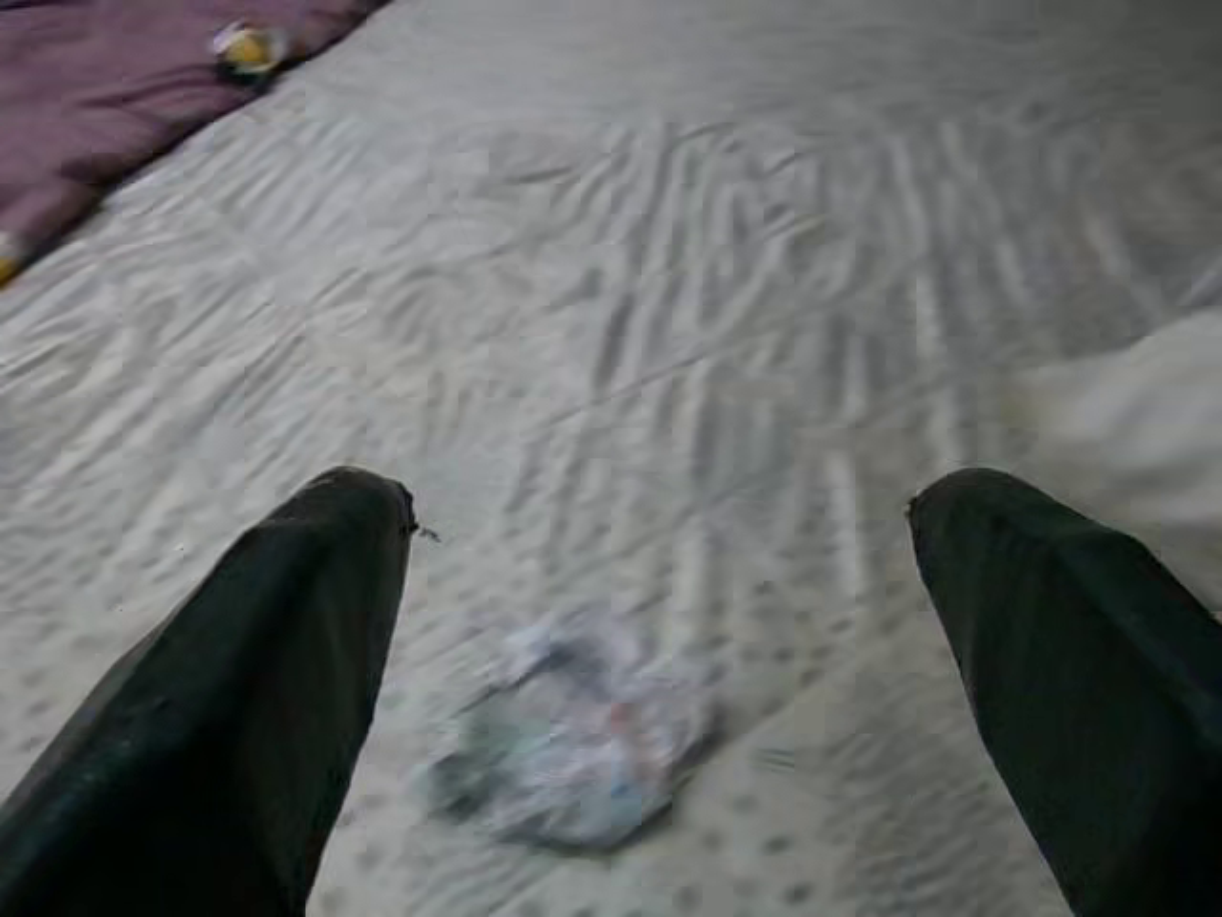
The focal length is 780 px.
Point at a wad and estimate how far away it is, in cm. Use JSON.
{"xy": [571, 736], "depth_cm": 27.3}
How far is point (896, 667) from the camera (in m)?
0.315
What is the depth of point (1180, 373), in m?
0.300
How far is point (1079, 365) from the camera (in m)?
0.320
